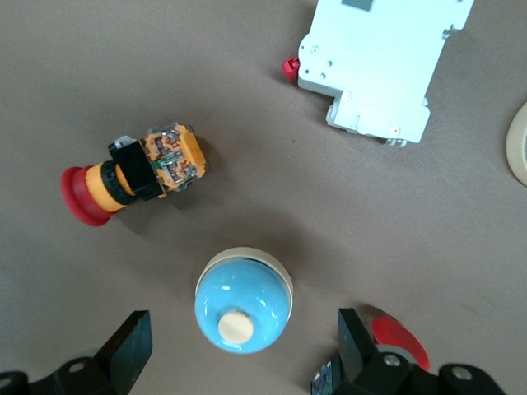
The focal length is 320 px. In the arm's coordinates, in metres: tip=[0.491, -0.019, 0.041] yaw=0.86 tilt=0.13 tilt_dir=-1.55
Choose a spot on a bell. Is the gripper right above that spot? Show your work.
Bell: at (242, 301)
Going straight down, the gripper lands at: (248, 299)
Gap right in the picture ≈ -0.004 m
Gap up in the picture ≈ 0.000 m
Picture right, in the arm's axes = (cos(yaw), sin(yaw)) = (cos(0.86), sin(0.86)) = (0.652, 0.758)
Picture up, in the arm's axes = (-sin(yaw), cos(yaw)) = (-0.758, 0.652)
Move = gap right · picture right + gap up · picture up = -0.004 · (0.652, 0.758) + 0.000 · (-0.758, 0.652) = (-0.003, -0.003) m
Target = tip + move = (0.491, -0.019) + (-0.003, -0.003) = (0.488, -0.022) m
Length of the move = √((-0.003)² + (-0.003)²) = 0.004 m
Lined up (within 0.02 m)? 0.004 < 0.02, so yes
